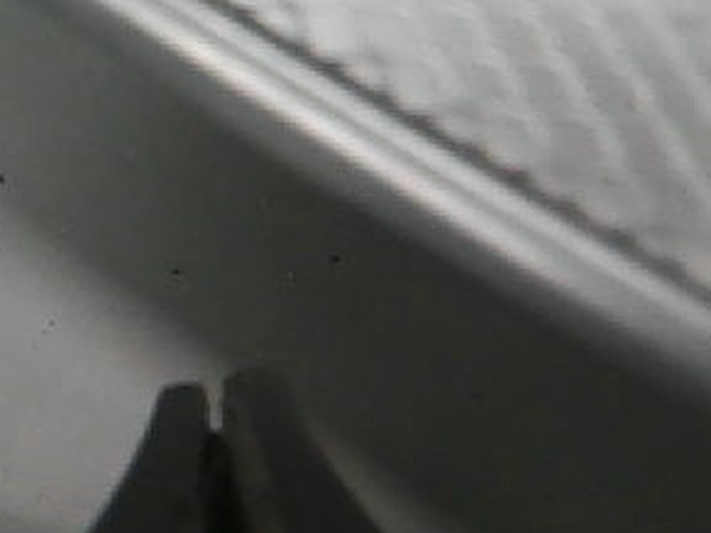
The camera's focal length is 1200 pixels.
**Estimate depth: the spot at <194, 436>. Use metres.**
I'd estimate 0.103m.

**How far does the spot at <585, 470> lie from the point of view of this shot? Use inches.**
The spot at <585, 470> sits about 36.4in away.

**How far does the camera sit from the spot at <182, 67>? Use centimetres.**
Somewhere near 18.6cm.

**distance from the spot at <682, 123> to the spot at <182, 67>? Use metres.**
0.075m or so.

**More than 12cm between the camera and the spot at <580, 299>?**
yes

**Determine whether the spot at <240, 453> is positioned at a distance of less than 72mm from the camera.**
no

